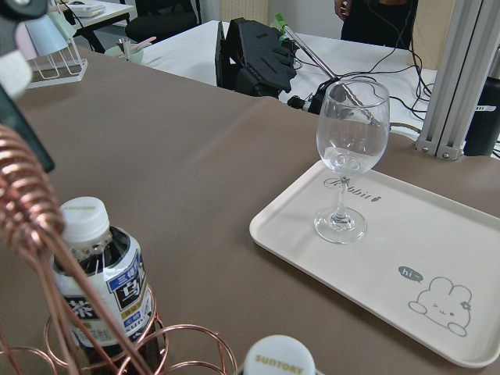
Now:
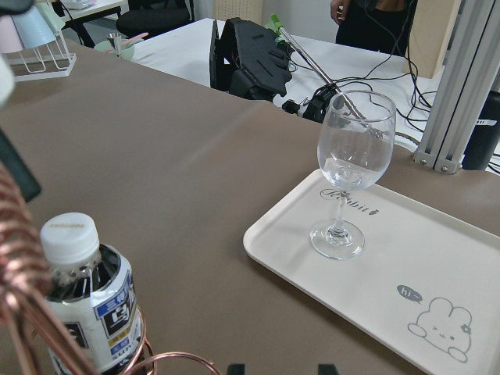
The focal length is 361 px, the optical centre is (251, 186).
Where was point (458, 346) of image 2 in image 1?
[457, 321]
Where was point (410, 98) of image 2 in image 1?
[415, 90]
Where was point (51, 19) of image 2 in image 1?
[63, 26]
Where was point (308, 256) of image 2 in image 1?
[312, 242]
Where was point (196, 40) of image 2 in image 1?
[203, 42]
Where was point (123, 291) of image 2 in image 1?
[133, 268]
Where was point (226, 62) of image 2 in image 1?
[232, 61]
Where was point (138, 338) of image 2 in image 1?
[149, 313]
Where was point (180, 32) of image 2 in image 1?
[187, 35]
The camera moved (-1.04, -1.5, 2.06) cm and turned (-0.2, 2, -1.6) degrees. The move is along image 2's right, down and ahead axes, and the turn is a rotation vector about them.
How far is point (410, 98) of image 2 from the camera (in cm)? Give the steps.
Match in image 1: (415, 90)
Lens distortion: small
With the camera's turn undone = (415, 90) rotated by (0.2, -2, 1.6) degrees = (403, 94)
Disparity in x = 403 − 410 = -7 px, too small to triangulate
Estimated depth ≈ 99.0 cm
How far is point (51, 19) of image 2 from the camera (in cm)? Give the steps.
Match in image 1: (63, 26)
Lens distortion: small
With the camera's turn undone = (63, 26) rotated by (0.2, -2, 1.6) degrees = (51, 16)
Disparity in y = 16 − 19 = -3 px, too small to triangulate
Estimated depth ≈ 90.2 cm
